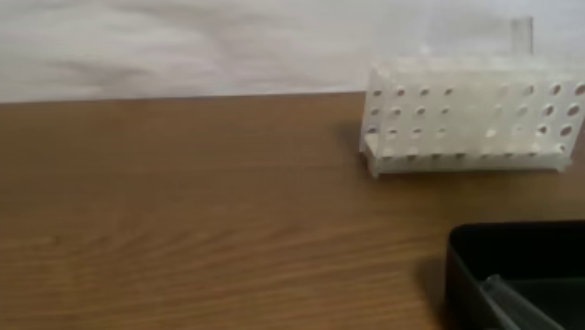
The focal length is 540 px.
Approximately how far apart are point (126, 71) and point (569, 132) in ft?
1.466

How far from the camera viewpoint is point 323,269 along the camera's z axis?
0.386 m

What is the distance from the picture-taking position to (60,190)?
445 millimetres

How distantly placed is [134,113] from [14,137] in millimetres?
133

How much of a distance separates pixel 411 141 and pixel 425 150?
0.71 inches

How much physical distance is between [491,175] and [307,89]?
0.762 ft

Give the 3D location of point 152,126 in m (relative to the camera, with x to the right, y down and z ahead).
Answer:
(-0.150, -0.042, 0.559)

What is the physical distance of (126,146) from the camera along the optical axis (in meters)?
0.520

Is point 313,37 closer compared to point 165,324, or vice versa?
point 165,324

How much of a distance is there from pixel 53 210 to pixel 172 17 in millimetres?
262

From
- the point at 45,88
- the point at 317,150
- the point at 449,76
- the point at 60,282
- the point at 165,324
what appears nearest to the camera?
the point at 165,324

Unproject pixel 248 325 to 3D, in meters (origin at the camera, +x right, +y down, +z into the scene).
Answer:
(-0.029, 0.101, 0.336)

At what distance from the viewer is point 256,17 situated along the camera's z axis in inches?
23.40

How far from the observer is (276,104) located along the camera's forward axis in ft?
2.039

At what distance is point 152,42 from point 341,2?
21.5 cm

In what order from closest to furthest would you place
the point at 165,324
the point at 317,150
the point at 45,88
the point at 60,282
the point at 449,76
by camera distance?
the point at 165,324 < the point at 60,282 < the point at 449,76 < the point at 317,150 < the point at 45,88

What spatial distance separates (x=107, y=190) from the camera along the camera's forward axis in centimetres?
45.0

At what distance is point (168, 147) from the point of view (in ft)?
1.712

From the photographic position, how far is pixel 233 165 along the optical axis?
1.643ft

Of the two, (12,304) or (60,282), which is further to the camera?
(60,282)

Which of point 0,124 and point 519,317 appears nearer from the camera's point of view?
point 519,317

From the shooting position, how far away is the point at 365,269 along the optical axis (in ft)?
1.280

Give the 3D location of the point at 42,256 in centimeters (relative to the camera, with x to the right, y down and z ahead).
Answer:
(-18.5, 6.8, 37.1)
